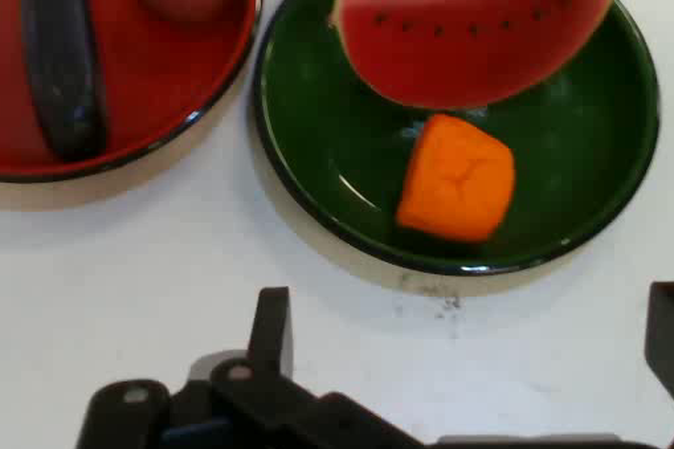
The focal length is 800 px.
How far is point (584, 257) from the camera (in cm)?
43.3
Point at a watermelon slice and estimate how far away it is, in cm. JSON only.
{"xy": [470, 32], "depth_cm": 42.0}
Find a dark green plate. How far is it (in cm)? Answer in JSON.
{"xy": [319, 130], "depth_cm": 46.0}
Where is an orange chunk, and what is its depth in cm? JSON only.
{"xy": [456, 180], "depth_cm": 39.7}
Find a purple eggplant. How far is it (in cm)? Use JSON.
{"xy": [60, 50], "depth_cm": 44.4}
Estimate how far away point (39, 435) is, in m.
0.401
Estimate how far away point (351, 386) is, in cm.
40.7
